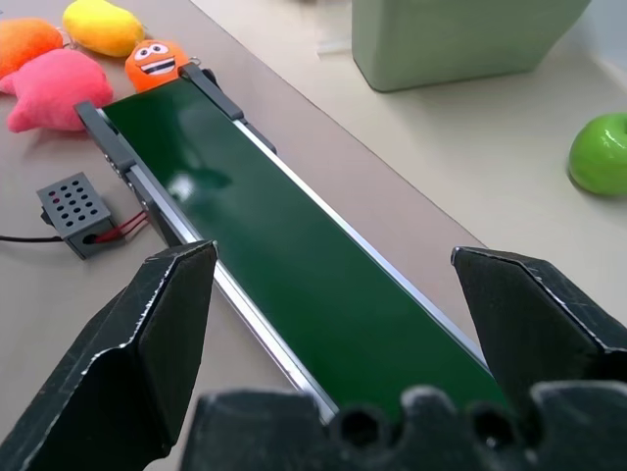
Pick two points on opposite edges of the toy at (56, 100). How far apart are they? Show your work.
True size ~ 7.9 cm
Edge pixels: (55, 50), (57, 129)
Apparent size = sqrt((57 - 55)**2 + (129 - 50)**2) = 79 px
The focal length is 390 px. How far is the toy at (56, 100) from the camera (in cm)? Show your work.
Depth = focal length * true size / apparent size = 390 * 7.9 / 79 = 39.0 cm
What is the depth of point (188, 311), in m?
0.079
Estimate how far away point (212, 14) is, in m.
0.533
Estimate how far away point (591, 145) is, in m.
0.343
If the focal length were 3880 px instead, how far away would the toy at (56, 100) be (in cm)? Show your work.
Depth = focal length * true size / apparent size = 3880 * 7.9 / 79 = 388.0 cm
